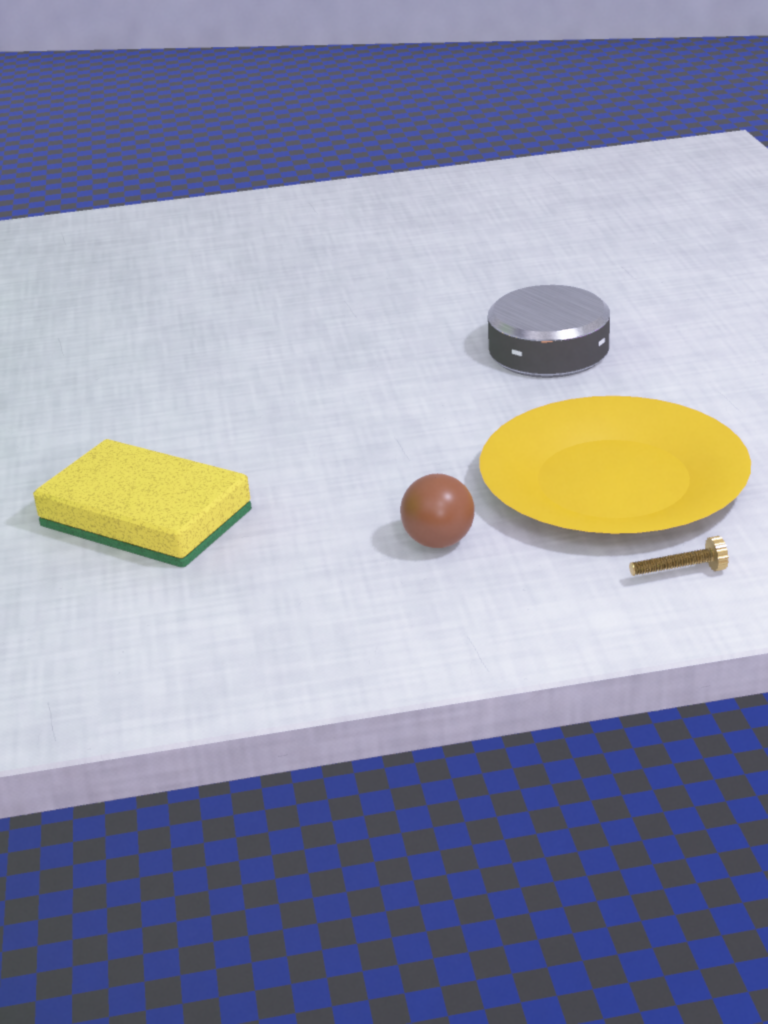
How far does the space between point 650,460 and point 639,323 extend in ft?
0.66

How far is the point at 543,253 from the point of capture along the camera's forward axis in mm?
1215

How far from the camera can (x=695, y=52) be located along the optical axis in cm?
379.1

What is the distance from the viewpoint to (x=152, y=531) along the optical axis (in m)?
0.86

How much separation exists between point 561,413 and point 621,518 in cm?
11.6

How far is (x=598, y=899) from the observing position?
57.13 inches

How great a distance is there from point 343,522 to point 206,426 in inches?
6.27

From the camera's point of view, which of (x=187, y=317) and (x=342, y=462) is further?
(x=187, y=317)

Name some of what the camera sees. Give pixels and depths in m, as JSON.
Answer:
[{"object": "can", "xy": [549, 331], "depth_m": 1.015}, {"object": "plate", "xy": [615, 464], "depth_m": 0.923}]

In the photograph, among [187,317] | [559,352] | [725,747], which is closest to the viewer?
[559,352]

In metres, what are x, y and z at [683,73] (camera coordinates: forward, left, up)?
(3.650, -0.728, 1.066)

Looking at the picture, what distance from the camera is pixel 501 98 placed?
11.732 feet

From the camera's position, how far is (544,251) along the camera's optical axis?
3.996ft

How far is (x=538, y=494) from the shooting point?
0.90 metres

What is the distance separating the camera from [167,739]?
2.424ft

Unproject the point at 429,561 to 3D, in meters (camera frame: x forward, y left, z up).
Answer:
(0.855, -0.026, -0.028)

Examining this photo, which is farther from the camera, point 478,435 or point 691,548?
point 478,435

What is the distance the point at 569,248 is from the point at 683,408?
12.20 inches
